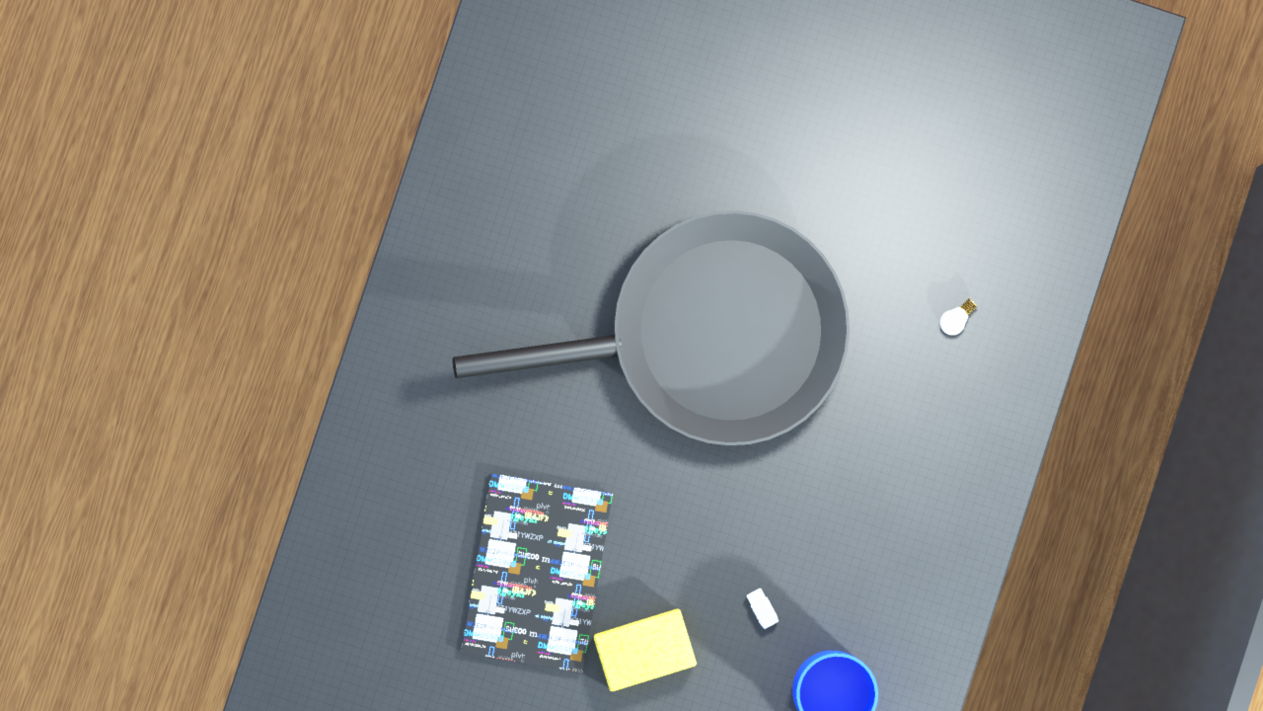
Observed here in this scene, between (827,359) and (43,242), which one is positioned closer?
(827,359)

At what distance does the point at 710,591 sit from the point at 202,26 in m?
1.307

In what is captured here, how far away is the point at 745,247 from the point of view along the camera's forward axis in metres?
3.725

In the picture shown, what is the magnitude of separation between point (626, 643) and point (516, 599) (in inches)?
4.85

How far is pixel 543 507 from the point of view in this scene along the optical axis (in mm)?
3705

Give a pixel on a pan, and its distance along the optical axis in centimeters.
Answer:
[716, 330], 372.0 centimeters

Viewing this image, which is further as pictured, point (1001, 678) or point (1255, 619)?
point (1001, 678)

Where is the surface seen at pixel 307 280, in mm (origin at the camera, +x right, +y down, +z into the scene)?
(-415, -95, 4623)

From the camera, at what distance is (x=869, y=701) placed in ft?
12.048

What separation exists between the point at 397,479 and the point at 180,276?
0.994 meters

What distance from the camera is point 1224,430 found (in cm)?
417.7

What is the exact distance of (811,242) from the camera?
3.684 meters

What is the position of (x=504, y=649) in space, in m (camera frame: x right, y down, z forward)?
(-0.130, 0.301, 3.698)

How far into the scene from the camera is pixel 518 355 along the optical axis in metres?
3.660

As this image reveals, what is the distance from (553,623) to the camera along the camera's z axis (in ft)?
12.137

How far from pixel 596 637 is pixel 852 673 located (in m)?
0.267

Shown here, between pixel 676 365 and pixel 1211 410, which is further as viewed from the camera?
pixel 1211 410

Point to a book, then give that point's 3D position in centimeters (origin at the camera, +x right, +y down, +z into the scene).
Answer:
[536, 573], at (-9.8, 22.3, 370.2)

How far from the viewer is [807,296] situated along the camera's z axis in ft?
12.212
